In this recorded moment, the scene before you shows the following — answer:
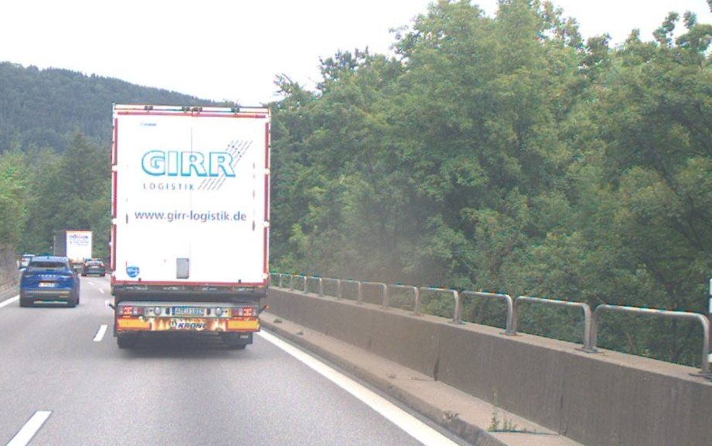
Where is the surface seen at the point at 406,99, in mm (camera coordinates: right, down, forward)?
(1760, -4122, 44675)

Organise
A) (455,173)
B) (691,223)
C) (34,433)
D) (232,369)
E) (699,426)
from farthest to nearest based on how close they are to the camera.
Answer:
(455,173) → (691,223) → (232,369) → (34,433) → (699,426)

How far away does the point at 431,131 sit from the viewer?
40651 mm

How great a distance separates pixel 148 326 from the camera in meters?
19.5

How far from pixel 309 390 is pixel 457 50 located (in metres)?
24.2

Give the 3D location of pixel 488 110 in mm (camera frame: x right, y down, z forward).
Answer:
(4230, -3438, 41092)

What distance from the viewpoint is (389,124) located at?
4216 centimetres

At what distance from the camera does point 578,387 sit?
429 inches

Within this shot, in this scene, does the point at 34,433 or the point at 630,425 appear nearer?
the point at 630,425

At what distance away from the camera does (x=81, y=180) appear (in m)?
19.2

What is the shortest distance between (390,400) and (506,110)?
2512 centimetres

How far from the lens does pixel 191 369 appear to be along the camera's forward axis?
18.8m

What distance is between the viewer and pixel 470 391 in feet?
46.9

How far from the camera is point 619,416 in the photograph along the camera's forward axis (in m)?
9.83

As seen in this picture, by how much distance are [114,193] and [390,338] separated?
15.7 ft

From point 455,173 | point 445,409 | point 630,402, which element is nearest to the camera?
point 630,402

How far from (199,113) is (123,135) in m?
1.26

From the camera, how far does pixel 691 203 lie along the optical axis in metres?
21.7

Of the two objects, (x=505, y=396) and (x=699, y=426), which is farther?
(x=505, y=396)

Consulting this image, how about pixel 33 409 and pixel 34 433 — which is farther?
pixel 33 409

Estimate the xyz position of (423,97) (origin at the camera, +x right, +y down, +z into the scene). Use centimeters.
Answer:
(203, -364, 3881)

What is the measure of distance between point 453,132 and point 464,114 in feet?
12.7

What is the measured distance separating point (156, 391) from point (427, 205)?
31168 mm
